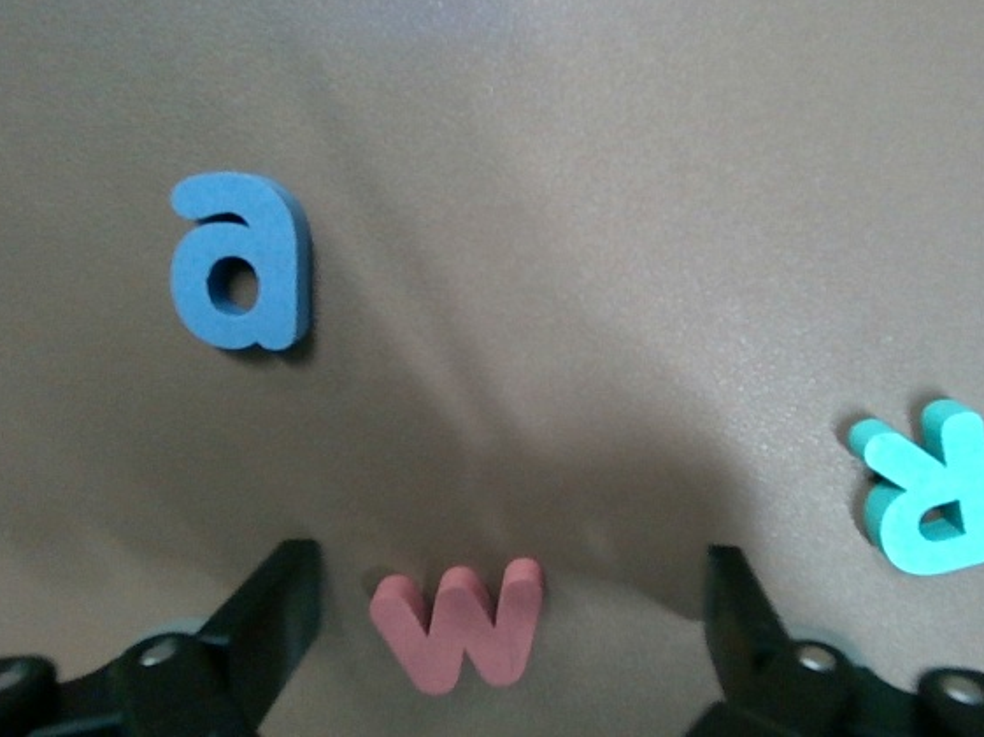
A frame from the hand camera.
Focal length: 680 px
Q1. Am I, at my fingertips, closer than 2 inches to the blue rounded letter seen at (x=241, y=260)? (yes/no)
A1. no

